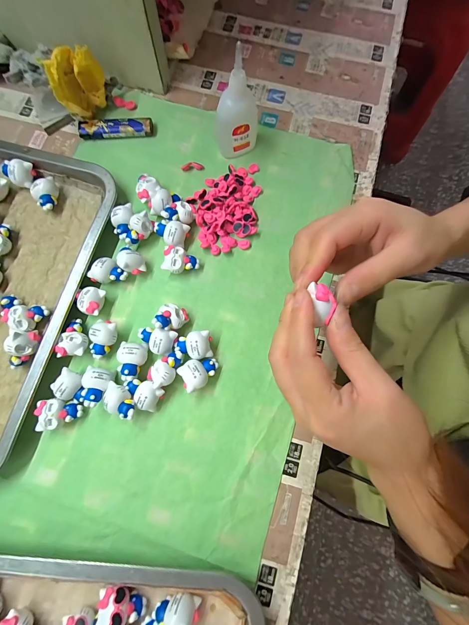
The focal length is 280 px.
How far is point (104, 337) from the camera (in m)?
0.245
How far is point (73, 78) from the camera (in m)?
0.276
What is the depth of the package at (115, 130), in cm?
31.3
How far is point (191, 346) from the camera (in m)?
0.243
